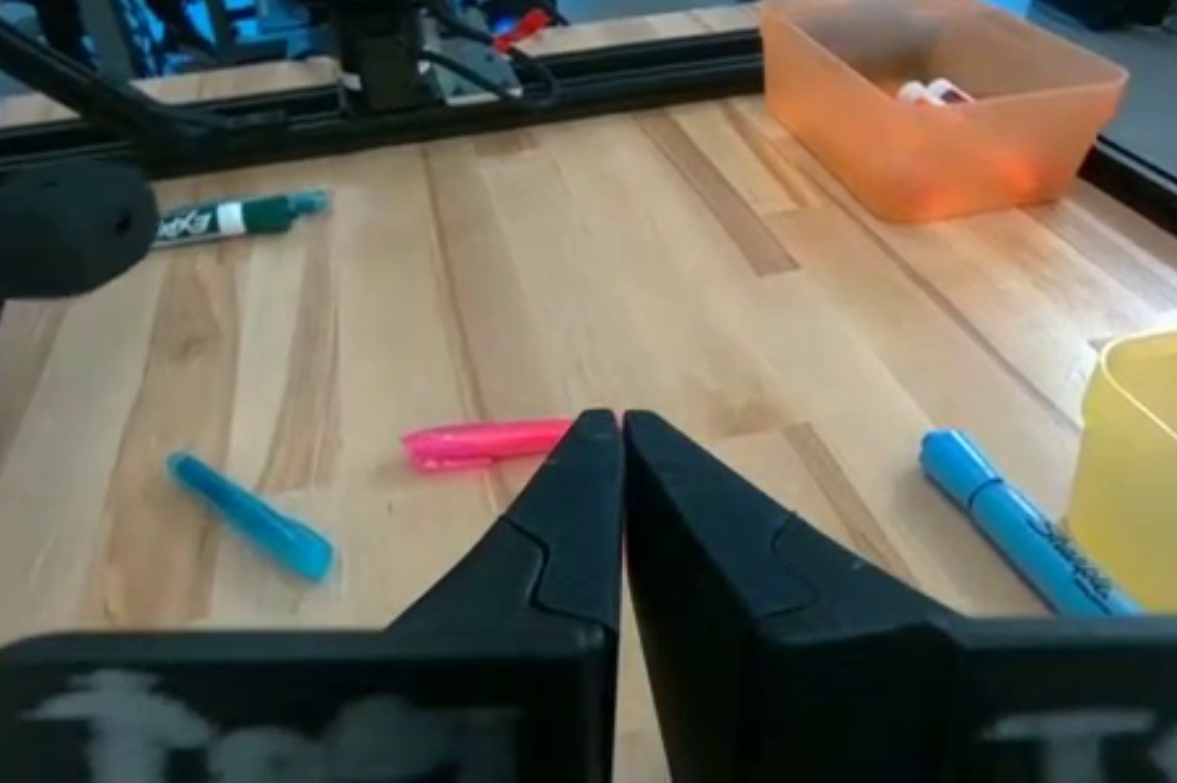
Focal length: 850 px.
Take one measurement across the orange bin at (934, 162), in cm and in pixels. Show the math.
True span: about 19.0 cm
Edges: (770, 113), (1124, 88)
Span in pixels = sqrt((1124 - 770)^2 + (113 - 88)^2) = 355 px
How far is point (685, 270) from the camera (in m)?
0.406
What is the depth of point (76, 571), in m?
0.281
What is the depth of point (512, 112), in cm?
54.2
